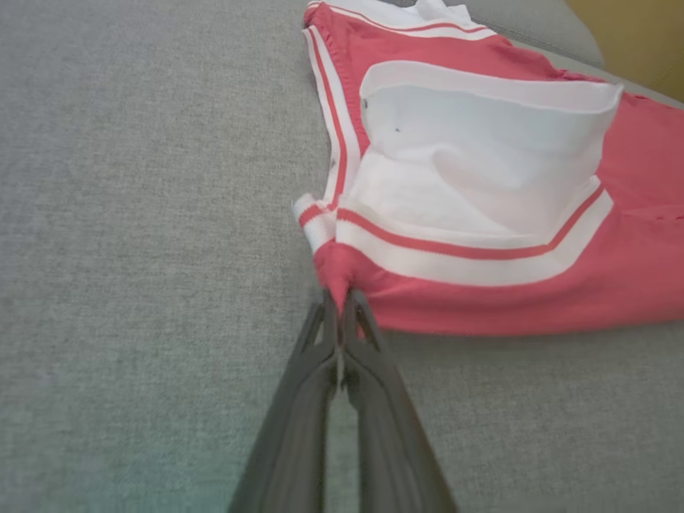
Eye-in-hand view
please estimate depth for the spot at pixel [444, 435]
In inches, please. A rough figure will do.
5
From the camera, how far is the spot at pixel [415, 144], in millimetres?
142
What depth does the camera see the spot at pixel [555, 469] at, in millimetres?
128
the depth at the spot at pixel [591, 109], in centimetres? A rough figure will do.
13
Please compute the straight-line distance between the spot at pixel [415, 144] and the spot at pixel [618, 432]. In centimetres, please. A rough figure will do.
15
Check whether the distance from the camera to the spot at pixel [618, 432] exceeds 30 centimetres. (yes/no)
No
